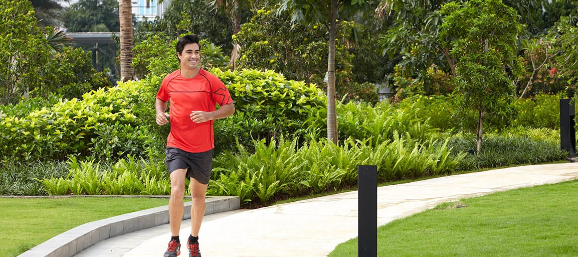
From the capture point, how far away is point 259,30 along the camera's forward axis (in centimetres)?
2395

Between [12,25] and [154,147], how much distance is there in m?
8.03

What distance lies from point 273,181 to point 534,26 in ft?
87.8

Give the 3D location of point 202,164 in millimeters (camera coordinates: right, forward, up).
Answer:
(-755, 6381, -318)

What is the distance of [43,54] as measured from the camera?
17.4 metres

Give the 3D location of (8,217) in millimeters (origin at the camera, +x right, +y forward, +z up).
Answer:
(-3076, 7916, -975)

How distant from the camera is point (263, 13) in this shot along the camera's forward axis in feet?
77.3

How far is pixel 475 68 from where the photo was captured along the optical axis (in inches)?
566

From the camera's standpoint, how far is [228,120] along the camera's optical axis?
1144cm

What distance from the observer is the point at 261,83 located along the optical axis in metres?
13.9

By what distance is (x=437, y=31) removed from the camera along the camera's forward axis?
1575cm

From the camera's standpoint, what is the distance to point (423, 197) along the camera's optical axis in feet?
34.5

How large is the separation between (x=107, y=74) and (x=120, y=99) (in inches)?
509

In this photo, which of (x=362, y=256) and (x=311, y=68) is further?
(x=311, y=68)

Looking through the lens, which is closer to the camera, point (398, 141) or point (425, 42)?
point (398, 141)

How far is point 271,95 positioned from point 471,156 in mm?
4302

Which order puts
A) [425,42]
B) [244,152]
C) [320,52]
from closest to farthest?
[244,152] → [425,42] → [320,52]

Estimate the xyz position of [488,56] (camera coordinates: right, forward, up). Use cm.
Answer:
(390, 1442, 141)

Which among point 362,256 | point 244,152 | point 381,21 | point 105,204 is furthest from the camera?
point 381,21

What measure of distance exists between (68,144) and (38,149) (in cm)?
58

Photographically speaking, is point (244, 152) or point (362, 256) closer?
point (362, 256)

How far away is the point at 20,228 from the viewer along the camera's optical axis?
23.5ft

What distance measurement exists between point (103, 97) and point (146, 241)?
7.20 metres
